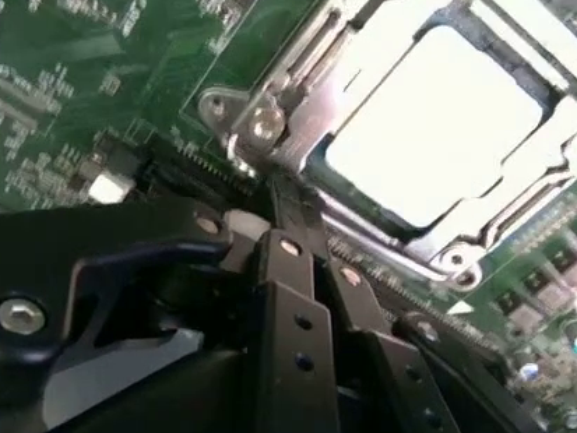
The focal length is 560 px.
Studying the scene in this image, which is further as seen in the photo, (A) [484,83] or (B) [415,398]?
(A) [484,83]

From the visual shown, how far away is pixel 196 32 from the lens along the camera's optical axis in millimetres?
136

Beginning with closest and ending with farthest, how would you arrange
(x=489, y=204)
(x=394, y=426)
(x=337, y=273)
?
(x=394, y=426) < (x=337, y=273) < (x=489, y=204)

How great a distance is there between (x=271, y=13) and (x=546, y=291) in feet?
0.380

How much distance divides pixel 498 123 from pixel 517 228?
0.131ft

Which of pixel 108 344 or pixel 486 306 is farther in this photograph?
pixel 486 306

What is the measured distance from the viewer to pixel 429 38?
131 mm

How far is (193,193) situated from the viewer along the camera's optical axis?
15.2 centimetres

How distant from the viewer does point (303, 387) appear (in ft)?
0.252

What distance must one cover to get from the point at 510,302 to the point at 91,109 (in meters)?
0.139

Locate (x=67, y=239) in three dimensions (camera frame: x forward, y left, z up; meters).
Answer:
(0.085, 0.035, -0.004)

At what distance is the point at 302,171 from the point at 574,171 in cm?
7.3

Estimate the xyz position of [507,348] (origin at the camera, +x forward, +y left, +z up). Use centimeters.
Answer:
(19.4, -7.5, -4.5)

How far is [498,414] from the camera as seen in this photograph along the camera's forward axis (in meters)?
0.101

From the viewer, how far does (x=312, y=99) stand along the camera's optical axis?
0.139 meters

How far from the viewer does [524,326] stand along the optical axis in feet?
0.590

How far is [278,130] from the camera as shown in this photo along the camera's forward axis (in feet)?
0.471

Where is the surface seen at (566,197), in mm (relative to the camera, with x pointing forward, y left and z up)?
(164, -79, 5)

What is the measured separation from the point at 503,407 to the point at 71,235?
83 mm

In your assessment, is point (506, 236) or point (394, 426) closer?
point (394, 426)

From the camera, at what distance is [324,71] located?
13.6 cm

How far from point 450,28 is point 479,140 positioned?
3.0 cm

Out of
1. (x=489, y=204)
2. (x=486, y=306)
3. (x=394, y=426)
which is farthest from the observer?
(x=486, y=306)
